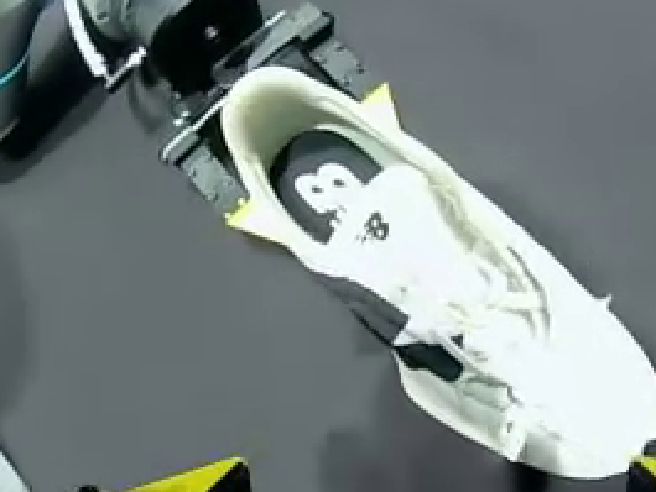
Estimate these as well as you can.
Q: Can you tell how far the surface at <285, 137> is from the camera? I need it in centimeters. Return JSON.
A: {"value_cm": 29.2}
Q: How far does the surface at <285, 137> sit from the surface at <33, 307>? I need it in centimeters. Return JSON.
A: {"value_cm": 26.5}
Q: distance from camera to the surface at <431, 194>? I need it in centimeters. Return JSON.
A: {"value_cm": 23.6}
